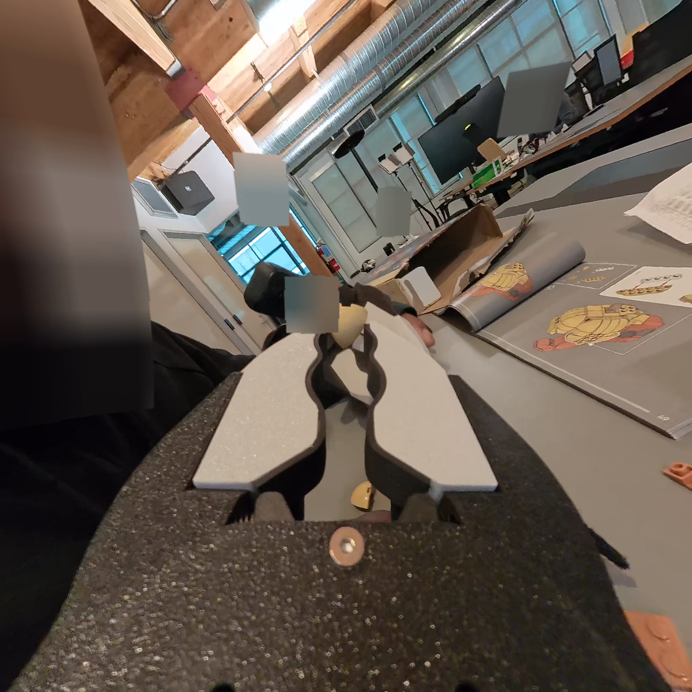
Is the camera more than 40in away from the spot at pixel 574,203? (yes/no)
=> No.
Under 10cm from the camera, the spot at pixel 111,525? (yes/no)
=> Yes.
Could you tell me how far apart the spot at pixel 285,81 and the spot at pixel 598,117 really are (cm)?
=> About 410.2cm.
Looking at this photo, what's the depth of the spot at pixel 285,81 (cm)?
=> About 422.3cm.
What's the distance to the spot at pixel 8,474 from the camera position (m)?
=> About 0.186m.
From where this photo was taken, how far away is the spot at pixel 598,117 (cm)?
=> About 203.5cm.
